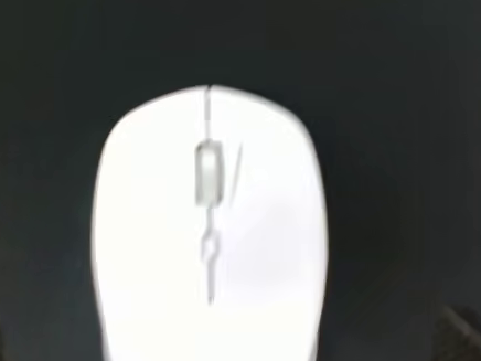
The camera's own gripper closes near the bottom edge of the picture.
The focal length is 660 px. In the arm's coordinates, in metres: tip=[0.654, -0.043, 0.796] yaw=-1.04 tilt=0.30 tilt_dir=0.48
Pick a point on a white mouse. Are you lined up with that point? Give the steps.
White mouse: at (211, 356)
Where the gripper would land: (203, 256)
Error right in the picture ≈ 0.002 m
Error up in the picture ≈ -0.030 m
Picture right, in the arm's axes = (cos(yaw), sin(yaw)) = (cos(-1.04), sin(-1.04)) = (0.506, -0.862)
Picture up, in the arm's axes = (-sin(yaw), cos(yaw)) = (0.862, 0.506)
Move = error right * picture right + error up * picture up = 0.002 * (0.506, -0.862) + (-0.030) * (0.862, 0.506) = (-0.025, -0.017) m
Goal = tip + move = (0.654, -0.043) + (-0.025, -0.017) = (0.629, -0.060) m
Distance to move = sqrt((-0.025)^2 + (-0.017)^2) = 0.030 m
Lined up (within 0.02 m)? 0.030 >= 0.02, so no
